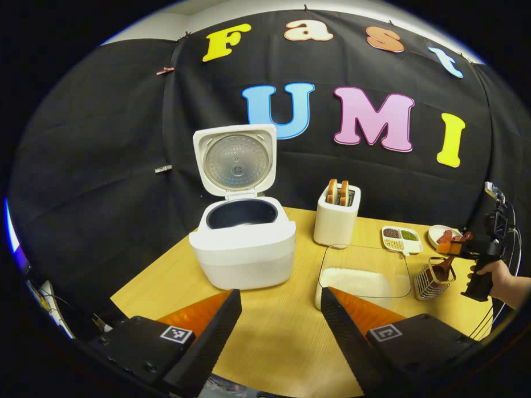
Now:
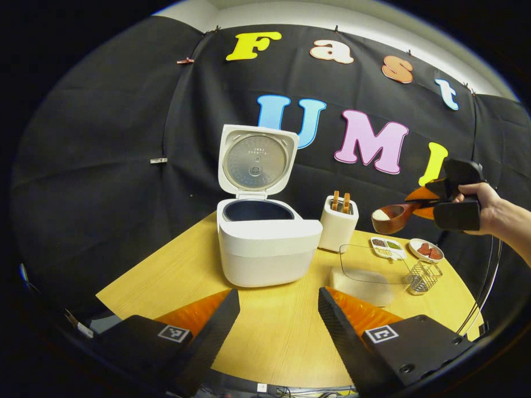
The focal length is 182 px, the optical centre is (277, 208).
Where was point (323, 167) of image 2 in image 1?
[324, 152]
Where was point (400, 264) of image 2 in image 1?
[413, 260]
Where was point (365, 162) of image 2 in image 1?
[371, 141]
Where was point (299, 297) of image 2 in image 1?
[284, 301]
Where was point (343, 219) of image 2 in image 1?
[339, 212]
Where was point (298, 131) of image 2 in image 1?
[289, 118]
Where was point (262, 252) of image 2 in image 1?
[230, 261]
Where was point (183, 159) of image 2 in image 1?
[187, 163]
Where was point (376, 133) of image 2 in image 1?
[377, 109]
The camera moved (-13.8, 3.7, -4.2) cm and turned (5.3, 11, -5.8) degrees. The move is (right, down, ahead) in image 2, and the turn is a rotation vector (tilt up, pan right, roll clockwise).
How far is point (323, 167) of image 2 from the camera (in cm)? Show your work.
Match in image 1: (324, 152)
Lens distortion: too large to triangulate
Estimated depth ~ 80.8 cm
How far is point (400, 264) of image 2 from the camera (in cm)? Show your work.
Match in image 1: (413, 260)
Lens distortion: too large to triangulate
Estimated depth ~ 55.2 cm
